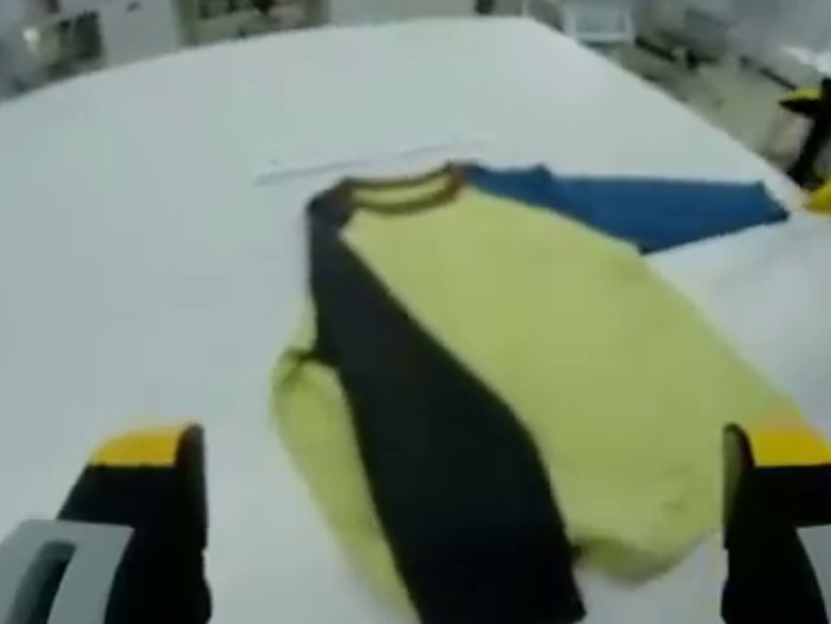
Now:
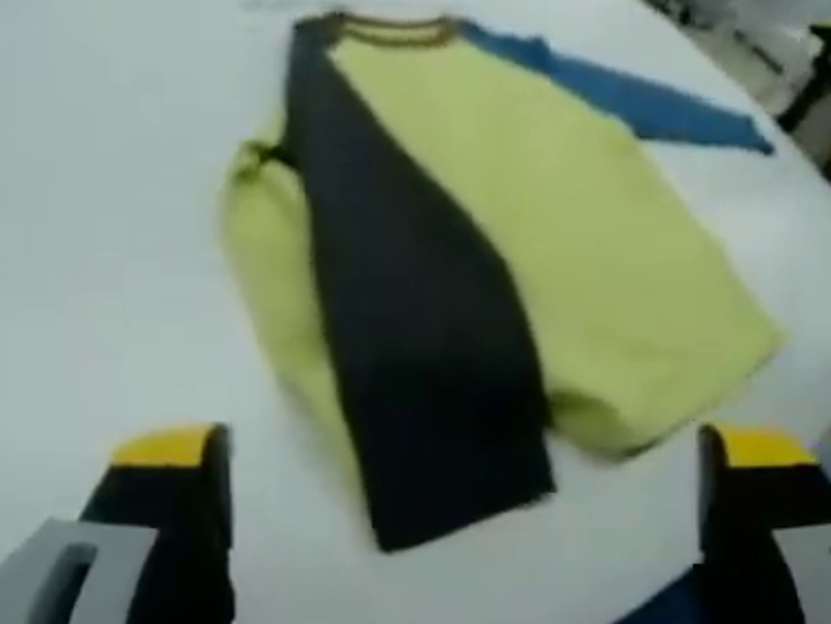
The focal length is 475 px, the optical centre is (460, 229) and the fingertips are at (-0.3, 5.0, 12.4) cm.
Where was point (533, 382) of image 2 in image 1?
[557, 533]
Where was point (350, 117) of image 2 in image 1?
[372, 302]
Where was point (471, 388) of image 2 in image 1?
[504, 546]
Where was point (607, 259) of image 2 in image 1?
[621, 396]
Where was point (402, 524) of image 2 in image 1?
out of view
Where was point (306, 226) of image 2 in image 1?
[348, 418]
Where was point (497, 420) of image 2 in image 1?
[532, 562]
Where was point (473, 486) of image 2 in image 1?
[515, 616]
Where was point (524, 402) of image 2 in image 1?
[553, 546]
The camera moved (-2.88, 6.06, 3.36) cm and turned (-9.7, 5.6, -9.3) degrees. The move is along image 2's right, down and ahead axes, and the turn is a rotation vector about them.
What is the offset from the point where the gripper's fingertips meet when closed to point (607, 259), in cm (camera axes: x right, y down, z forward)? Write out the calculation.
Match in image 1: (621, 396)
Lens distortion: too large to triangulate
Depth by eye ≈ 30.8 cm
Right of the camera ≈ 9.8 cm
Down from the camera ≈ 2.0 cm
Offset = (right, down, depth) - fingertips = (9.8, 2.0, 30.8) - (-0.3, 5.0, 12.4) = (10.1, -3.0, 18.4) cm
Between the fingers? no
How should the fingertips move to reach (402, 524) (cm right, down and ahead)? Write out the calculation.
Match in image 1: out of view, so can't triangulate
Depth by eye ≈ 16.9 cm
Right of the camera ≈ -2.4 cm
Down from the camera ≈ 12.3 cm
Offset = (right, down, depth) - fingertips = (-2.4, 12.3, 16.9) - (-0.3, 5.0, 12.4) = (-2.1, 7.3, 4.5) cm
Between the fingers? no
